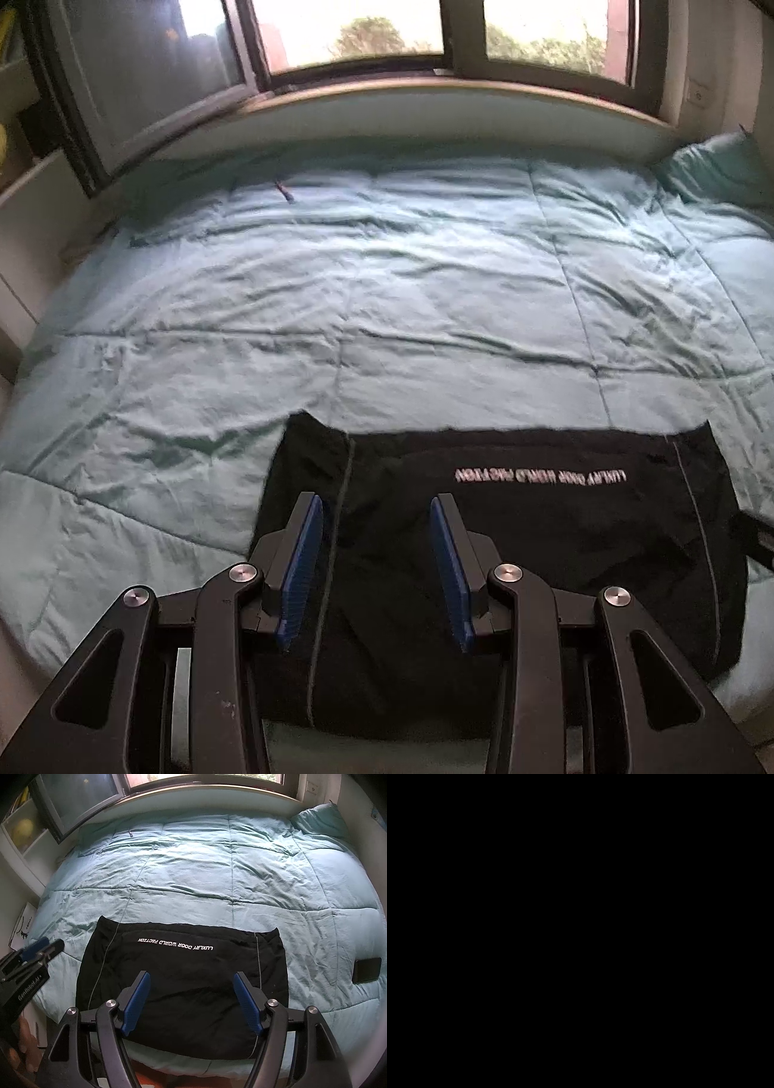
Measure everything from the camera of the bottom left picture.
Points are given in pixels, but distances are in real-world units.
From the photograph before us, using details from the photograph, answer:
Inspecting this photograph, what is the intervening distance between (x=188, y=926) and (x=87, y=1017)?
31.8cm

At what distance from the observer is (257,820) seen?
23.00 inches

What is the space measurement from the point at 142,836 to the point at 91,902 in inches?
18.22

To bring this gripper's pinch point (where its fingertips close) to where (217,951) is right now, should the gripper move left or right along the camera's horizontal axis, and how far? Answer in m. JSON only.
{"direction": "right", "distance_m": 0.052}

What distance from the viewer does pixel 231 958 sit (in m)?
0.311

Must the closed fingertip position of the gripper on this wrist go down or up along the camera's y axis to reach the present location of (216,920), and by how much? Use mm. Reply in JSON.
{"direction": "up", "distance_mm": 79}

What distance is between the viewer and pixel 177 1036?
0.799 ft

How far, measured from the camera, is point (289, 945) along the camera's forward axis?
1.225 ft

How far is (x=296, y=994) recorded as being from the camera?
1.015 ft

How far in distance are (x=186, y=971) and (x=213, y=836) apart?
656 millimetres

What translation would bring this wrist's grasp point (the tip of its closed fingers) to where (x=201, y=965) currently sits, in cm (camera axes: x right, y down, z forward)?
(1.6, 2.6, 17.2)

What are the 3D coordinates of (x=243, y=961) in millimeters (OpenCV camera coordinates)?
(112, 60, 314)

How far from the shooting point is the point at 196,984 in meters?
0.286

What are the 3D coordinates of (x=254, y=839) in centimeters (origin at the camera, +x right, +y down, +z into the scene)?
(30.7, -47.8, 58.5)

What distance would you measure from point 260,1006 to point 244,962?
0.252m

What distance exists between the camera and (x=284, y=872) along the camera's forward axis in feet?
1.569

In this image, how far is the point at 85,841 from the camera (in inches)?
29.90

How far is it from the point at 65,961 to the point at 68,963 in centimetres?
2.3

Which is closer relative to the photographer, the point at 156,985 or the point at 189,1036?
the point at 189,1036

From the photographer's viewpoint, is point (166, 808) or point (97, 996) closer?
point (97, 996)

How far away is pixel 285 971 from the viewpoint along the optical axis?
28.0cm

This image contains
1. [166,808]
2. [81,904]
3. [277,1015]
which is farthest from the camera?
[166,808]

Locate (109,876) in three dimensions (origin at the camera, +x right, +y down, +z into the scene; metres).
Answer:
(-0.391, -0.275, 0.579)

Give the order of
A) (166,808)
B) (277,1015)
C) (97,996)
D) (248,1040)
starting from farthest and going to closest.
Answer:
(166,808) → (97,996) → (248,1040) → (277,1015)

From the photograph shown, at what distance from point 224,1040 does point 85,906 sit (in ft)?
2.304

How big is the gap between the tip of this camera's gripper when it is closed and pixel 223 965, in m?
0.184

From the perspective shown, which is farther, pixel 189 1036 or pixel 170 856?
pixel 170 856
